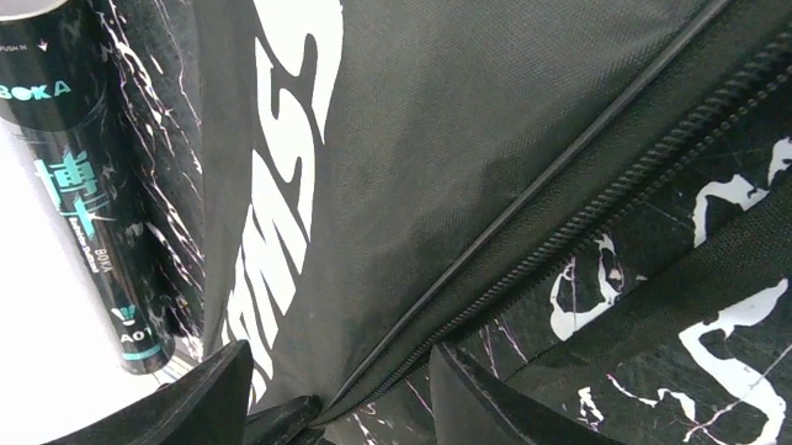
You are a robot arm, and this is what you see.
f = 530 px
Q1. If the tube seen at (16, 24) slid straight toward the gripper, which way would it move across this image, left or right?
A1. Right

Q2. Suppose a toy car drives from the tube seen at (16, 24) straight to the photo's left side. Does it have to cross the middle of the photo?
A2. No

